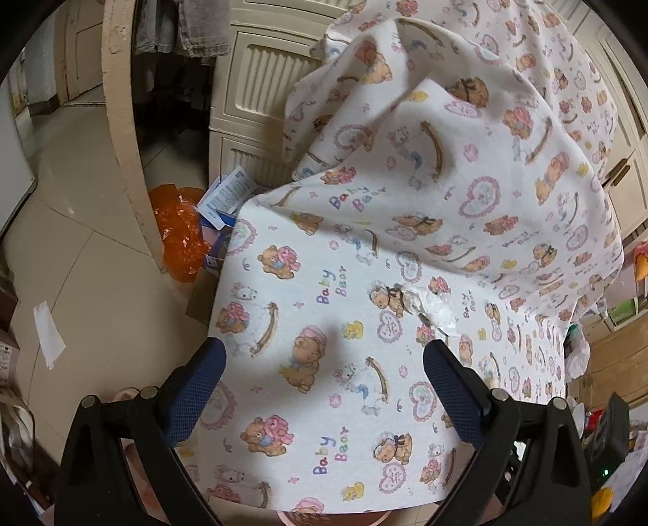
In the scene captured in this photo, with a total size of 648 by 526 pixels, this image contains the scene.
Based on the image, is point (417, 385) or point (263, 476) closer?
point (263, 476)

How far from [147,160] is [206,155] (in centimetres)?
24.4

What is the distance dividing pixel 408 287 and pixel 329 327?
0.304 feet

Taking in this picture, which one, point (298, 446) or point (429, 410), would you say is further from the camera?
point (429, 410)

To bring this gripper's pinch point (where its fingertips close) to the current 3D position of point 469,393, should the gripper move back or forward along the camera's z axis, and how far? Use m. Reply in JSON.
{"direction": "back", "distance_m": 0.065}

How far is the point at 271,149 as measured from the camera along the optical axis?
47.9cm

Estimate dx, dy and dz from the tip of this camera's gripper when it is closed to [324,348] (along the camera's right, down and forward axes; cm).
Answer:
(0.1, 2.3, 4.5)

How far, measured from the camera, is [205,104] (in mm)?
684

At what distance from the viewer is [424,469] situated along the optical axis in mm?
147

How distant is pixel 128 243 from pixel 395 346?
2.370ft

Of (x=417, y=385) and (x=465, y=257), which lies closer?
(x=417, y=385)

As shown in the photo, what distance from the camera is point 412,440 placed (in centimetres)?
15.9

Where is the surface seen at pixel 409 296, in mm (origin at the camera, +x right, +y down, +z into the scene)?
(82, 25, 224)

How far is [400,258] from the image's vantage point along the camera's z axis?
0.242 metres

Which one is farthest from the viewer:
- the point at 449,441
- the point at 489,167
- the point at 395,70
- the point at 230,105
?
the point at 230,105

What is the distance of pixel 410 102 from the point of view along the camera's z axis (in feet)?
0.419

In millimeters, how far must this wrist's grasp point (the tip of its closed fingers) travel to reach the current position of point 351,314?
70

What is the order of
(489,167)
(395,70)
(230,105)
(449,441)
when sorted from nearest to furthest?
(489,167) → (395,70) → (449,441) → (230,105)

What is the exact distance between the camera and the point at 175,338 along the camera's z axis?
50.4 centimetres

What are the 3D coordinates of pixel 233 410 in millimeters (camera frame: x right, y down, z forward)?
(-57, 90, 134)

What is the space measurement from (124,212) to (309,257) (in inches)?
28.88

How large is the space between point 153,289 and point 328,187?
574 millimetres

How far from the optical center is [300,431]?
14.1 centimetres

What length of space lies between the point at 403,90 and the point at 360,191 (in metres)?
0.094

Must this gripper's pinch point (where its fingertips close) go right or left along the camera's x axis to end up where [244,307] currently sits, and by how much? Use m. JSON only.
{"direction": "left", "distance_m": 0.055}

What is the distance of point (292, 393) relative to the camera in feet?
0.501

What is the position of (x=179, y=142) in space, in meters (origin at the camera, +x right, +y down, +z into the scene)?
(-0.575, -0.511, 0.781)
